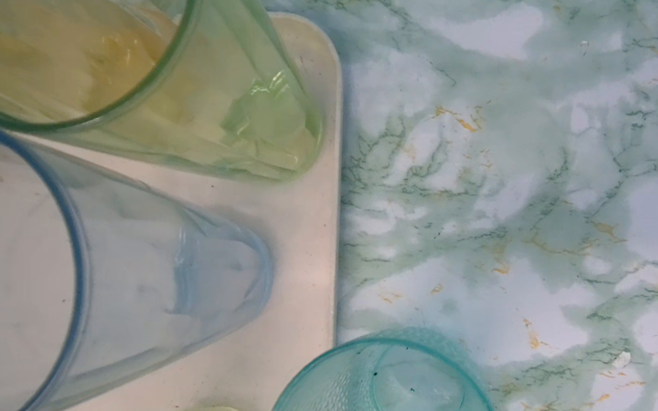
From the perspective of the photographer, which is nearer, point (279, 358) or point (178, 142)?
point (178, 142)

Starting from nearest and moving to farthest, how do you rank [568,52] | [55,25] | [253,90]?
[253,90]
[55,25]
[568,52]

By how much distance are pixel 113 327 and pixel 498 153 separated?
0.649ft

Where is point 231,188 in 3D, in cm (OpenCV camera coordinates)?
(-5.1, -0.7, 28.3)

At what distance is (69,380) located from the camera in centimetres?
13.4

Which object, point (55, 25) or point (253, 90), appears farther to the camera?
point (55, 25)

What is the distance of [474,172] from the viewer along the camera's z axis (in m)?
0.249

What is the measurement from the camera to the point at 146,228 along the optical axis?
162mm

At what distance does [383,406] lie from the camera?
0.242 m

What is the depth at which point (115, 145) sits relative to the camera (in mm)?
154

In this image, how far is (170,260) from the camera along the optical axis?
0.171 m

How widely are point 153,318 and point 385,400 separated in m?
0.137

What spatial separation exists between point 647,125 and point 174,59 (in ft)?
0.778

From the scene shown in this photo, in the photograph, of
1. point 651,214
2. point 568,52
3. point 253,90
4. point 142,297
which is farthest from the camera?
point 568,52

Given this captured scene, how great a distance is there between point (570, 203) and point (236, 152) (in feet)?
0.574

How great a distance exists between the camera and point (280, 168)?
24.4 centimetres

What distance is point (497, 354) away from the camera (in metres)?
0.230

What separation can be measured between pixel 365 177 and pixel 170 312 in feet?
0.432

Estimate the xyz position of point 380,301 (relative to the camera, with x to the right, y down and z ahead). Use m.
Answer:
(0.031, 0.051, 0.252)

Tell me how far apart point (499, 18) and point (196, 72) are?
189 mm

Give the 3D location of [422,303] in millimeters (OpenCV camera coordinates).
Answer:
(54, 52, 246)

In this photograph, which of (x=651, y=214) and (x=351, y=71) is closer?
(x=651, y=214)

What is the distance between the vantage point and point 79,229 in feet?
0.441
